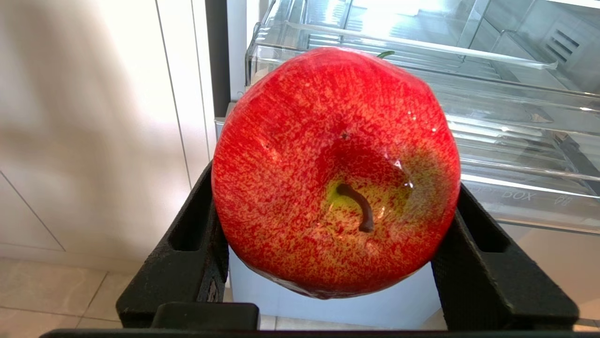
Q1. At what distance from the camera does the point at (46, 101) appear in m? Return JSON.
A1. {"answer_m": 0.544}

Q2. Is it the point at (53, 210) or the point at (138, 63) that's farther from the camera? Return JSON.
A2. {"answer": "point at (53, 210)"}

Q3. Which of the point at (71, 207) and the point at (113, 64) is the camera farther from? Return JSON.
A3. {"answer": "point at (71, 207)"}

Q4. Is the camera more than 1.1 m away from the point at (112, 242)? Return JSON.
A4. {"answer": false}

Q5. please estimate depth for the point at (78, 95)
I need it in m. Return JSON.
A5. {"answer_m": 0.532}

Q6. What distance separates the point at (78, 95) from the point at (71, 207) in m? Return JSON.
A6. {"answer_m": 0.383}

